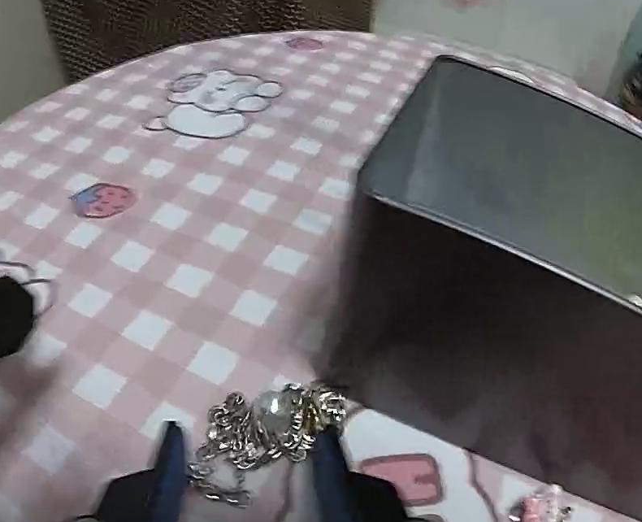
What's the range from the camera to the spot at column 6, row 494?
4.0 in
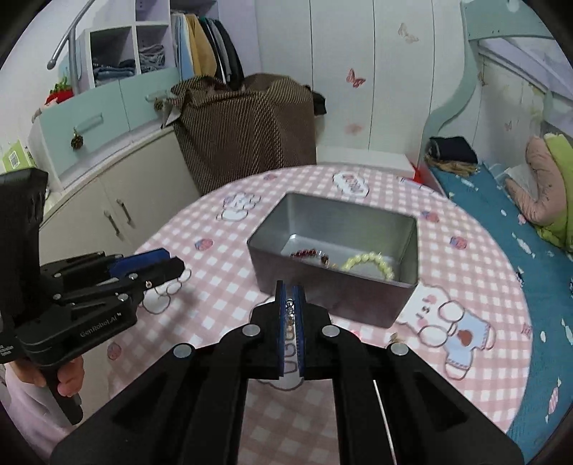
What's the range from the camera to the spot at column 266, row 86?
39.4 in
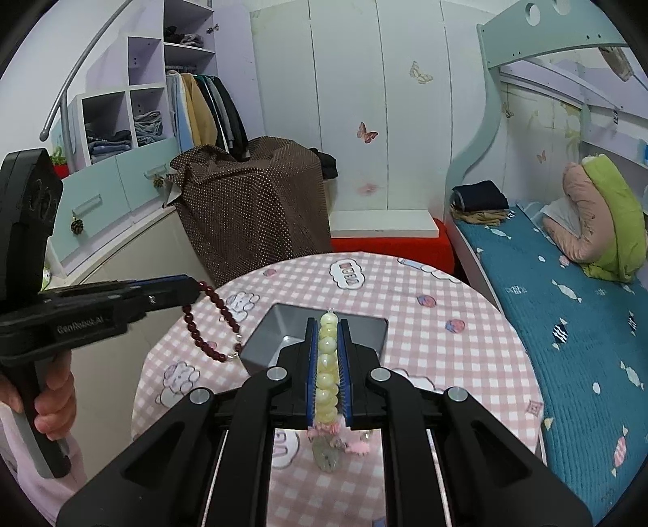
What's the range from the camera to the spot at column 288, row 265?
20.0 in
